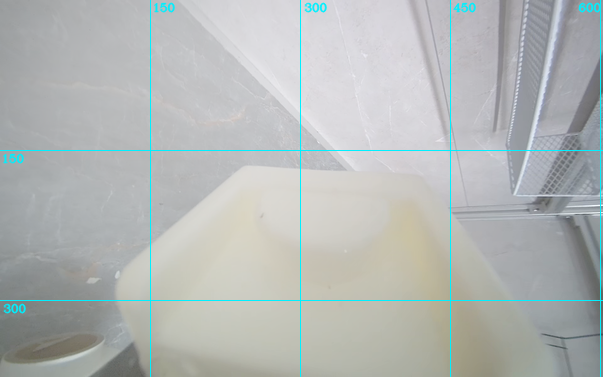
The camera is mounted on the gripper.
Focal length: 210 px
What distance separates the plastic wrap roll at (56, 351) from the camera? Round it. about 12 cm
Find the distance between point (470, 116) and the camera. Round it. about 38 cm
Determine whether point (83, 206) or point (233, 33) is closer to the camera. point (83, 206)
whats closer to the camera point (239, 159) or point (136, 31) point (136, 31)
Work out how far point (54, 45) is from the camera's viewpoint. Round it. about 16 cm
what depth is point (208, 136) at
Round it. about 25 cm
